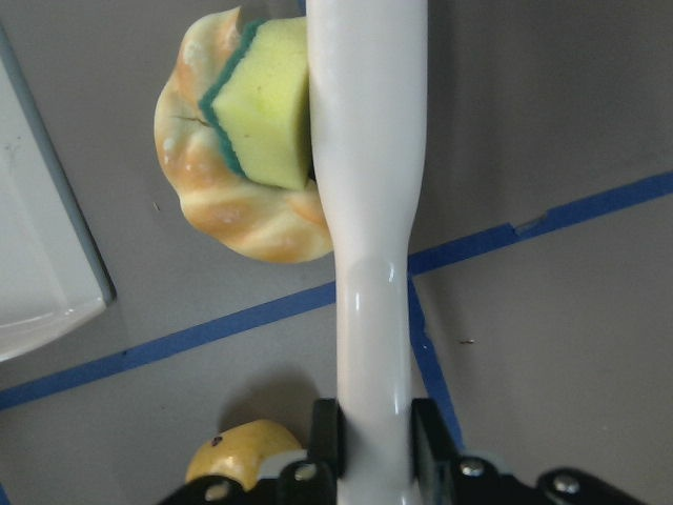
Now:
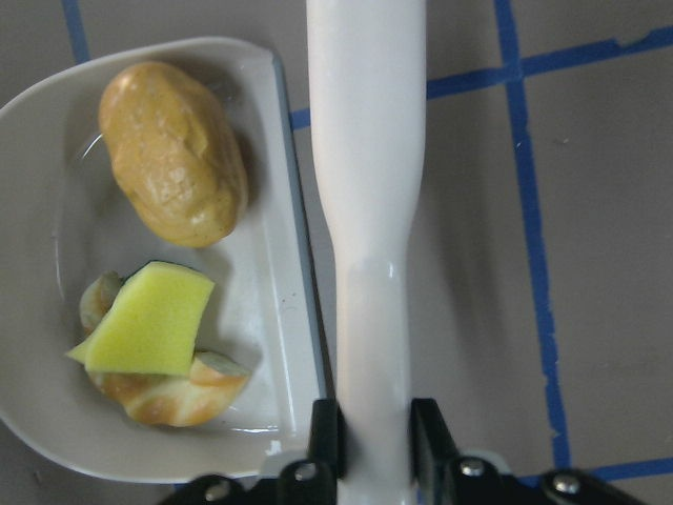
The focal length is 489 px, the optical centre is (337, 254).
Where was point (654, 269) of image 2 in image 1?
[593, 463]
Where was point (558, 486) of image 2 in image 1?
on the gripper
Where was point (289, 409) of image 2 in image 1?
out of view
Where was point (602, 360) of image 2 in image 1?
out of view
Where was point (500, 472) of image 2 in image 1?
on the gripper
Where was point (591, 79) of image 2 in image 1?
[489, 270]
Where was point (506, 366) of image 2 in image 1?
out of view
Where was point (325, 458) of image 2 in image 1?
on the gripper
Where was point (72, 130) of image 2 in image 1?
out of view
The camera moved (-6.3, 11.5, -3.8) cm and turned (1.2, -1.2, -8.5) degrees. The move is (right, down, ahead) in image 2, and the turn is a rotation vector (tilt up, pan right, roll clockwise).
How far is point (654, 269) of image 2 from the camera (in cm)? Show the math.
Same point in image 1: (593, 463)
Lens distortion: small
With the camera's turn undone = (593, 463) rotated by (-1.2, 1.2, 8.5) degrees = (573, 515)
Parallax in y = 515 − 269 = 246 px
Pixels from centre = 515 − 254 = 261 px
Depth = (focal length × move down − pixels from centre × move ahead) / parallax = (489 × 11.5 − 261 × (-3.8)) / 246 = (5623.5 − (-991.8)) / 246 = 6615.3 / 246 = 26.9 cm
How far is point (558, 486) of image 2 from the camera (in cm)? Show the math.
Same point in image 1: it moves with the camera, so can't triangulate
Depth ≈ 10.4 cm
